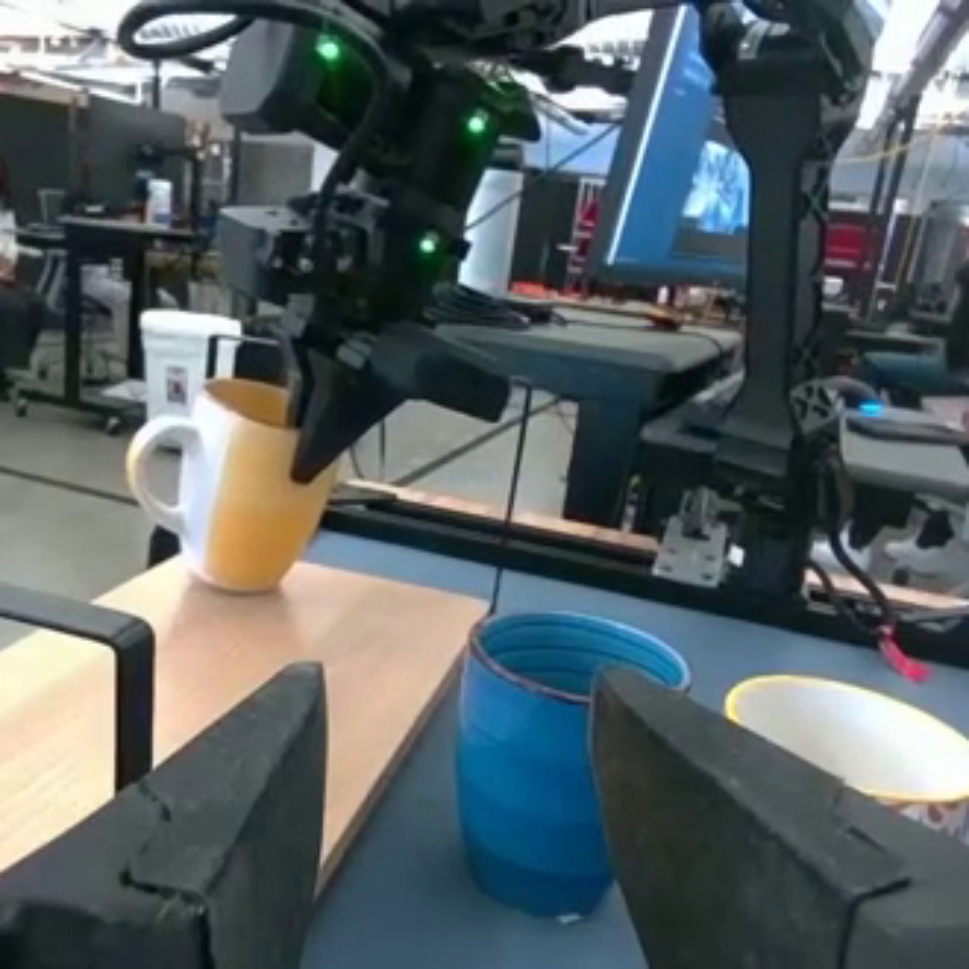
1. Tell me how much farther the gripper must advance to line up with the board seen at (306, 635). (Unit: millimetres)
Roughly 351 millimetres.
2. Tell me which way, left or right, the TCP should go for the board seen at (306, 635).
That's left.
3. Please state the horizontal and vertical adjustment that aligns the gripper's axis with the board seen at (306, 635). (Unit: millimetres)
Move 47 millimetres left and 161 millimetres down.
